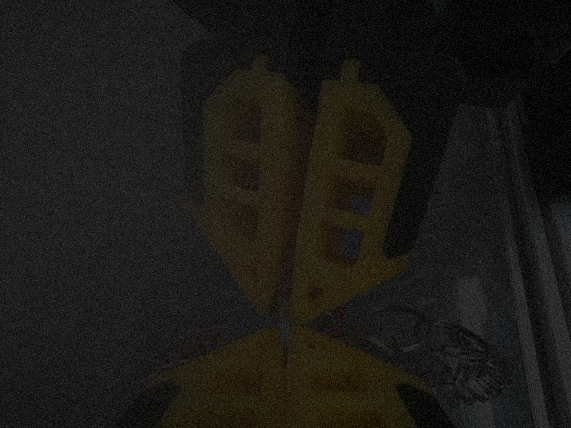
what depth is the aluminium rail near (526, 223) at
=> 272 millimetres.
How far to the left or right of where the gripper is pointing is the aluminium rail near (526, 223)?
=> Right 188 millimetres.
